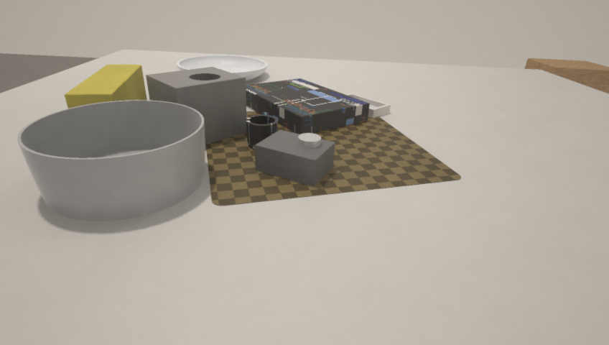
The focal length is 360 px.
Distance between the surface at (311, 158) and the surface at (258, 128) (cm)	10 cm
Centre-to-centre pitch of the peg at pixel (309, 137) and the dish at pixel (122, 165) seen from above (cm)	18 cm
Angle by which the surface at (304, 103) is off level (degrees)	0 degrees
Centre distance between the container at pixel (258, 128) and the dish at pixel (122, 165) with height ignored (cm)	15 cm
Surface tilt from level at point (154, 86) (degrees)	90 degrees
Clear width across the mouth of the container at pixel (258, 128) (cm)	3 cm
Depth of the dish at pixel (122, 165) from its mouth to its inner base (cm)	5 cm
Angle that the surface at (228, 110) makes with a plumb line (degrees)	0 degrees
